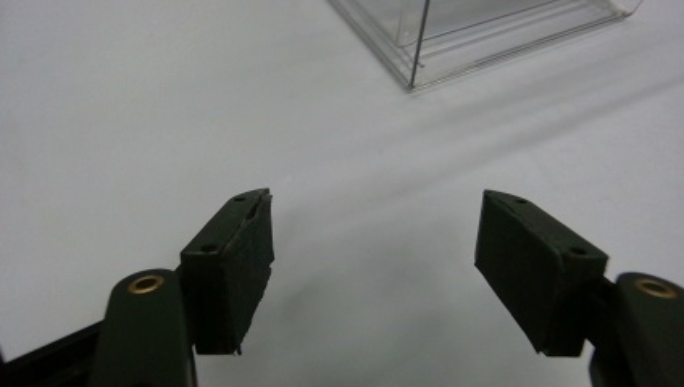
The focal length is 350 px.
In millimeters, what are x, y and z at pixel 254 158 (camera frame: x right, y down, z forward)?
(-39, -15, 154)

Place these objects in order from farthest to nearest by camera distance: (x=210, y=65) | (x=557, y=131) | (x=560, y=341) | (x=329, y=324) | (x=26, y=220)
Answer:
(x=210, y=65), (x=557, y=131), (x=26, y=220), (x=329, y=324), (x=560, y=341)

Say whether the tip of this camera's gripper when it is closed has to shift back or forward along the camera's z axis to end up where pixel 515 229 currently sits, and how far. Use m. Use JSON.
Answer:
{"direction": "back", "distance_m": 0.033}

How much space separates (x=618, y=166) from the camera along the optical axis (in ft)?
0.499

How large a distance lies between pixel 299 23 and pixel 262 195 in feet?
0.513

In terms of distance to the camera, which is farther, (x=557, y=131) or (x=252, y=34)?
(x=252, y=34)

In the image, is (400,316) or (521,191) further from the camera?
(521,191)

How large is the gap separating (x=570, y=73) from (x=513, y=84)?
3.5 cm

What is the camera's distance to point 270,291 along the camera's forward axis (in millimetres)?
123

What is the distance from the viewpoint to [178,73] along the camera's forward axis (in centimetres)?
18.6

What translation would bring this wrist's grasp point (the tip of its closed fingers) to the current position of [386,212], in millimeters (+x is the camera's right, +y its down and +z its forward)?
(8, 0, 26)

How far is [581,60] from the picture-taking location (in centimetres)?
19.2

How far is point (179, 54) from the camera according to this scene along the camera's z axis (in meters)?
0.195

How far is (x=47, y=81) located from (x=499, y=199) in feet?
0.736

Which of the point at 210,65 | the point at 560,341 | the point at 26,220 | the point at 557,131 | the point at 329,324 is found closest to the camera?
the point at 560,341

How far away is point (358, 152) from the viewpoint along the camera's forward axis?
0.156 metres

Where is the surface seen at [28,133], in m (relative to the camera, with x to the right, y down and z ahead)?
(-0.147, -0.029, 0.163)

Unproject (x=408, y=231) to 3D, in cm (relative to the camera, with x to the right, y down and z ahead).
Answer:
(2.6, 1.4, 13.5)

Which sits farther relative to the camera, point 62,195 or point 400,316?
point 62,195

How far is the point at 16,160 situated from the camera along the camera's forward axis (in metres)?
0.154

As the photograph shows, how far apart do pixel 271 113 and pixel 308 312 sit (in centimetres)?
9.7

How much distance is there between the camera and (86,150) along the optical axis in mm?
157

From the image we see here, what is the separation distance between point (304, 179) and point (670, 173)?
158 mm

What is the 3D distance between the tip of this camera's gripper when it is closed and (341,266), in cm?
2.6

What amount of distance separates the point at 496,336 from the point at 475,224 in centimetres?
4.1

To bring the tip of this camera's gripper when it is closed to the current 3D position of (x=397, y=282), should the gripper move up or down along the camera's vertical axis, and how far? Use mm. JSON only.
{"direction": "down", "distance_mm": 24}

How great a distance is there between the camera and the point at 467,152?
15.6 centimetres
